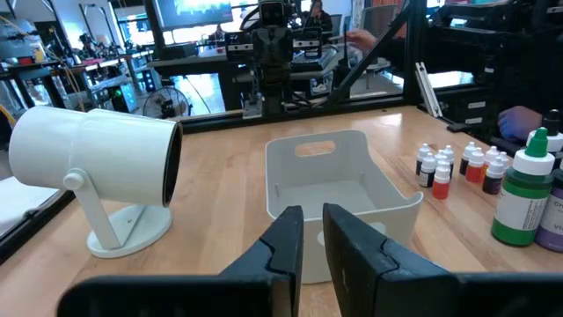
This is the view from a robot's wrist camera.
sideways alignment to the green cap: Right: 21 centimetres
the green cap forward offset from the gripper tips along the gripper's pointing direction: 14 centimetres
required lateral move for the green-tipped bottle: Right
